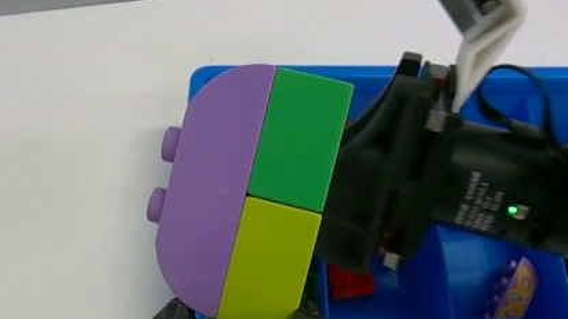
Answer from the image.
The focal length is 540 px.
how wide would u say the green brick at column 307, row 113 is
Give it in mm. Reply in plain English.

Approximately 18mm.

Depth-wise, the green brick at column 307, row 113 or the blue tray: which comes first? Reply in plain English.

It looks like the green brick is nearer.

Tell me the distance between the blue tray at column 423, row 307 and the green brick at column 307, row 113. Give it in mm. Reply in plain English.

I'd say 309mm.

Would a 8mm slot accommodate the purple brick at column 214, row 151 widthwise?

nope

